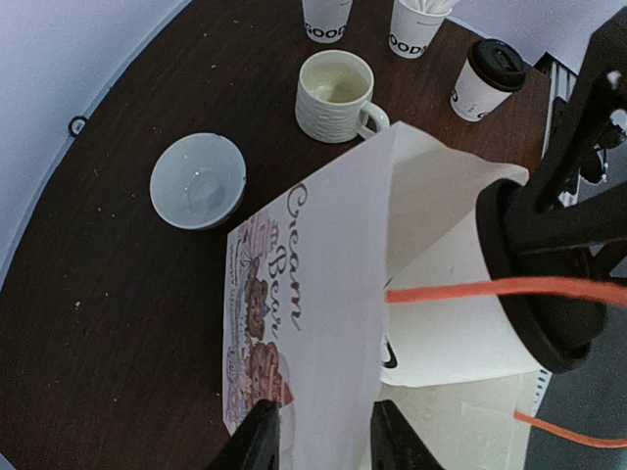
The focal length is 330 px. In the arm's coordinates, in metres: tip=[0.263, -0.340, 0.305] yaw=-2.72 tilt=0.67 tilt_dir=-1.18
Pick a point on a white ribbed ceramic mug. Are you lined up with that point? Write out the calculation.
White ribbed ceramic mug: at (336, 80)
Going straight down, the gripper lands at: (325, 409)
Gap right in the image ≈ 0.019 m
Gap up in the image ≈ 0.349 m
Image right, in the arm's axes = (cos(yaw), sin(yaw)) = (cos(-2.72), sin(-2.72)) = (-0.912, -0.409)
Image up, in the arm's axes = (-sin(yaw), cos(yaw)) = (0.409, -0.912)
Move = gap right × image right + gap up × image up = 0.019 × (-0.912, -0.409) + 0.349 × (0.409, -0.912) = (0.125, -0.326) m
Target = tip + move = (0.263, -0.340) + (0.125, -0.326) = (0.388, -0.666) m
Length of the move = √(0.125² + (-0.326)²) = 0.349 m
Lined up (within 0.02 m)? 0.349 ≥ 0.02, so no
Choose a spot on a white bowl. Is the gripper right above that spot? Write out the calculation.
White bowl: at (199, 175)
Going straight down, the gripper lands at: (325, 409)
Gap right in the image ≈ -0.155 m
Gap up in the image ≈ 0.207 m
Image right, in the arm's axes = (cos(yaw), sin(yaw)) = (cos(-2.72), sin(-2.72)) = (-0.912, -0.409)
Image up, in the arm's axes = (-sin(yaw), cos(yaw)) = (0.409, -0.912)
Move = gap right × image right + gap up × image up = -0.155 × (-0.912, -0.409) + 0.207 × (0.409, -0.912) = (0.226, -0.125) m
Target = tip + move = (0.263, -0.340) + (0.226, -0.125) = (0.489, -0.465) m
Length of the move = √(0.226² + (-0.125)²) = 0.258 m
Lined up (within 0.02 m)? 0.258 ≥ 0.02, so no
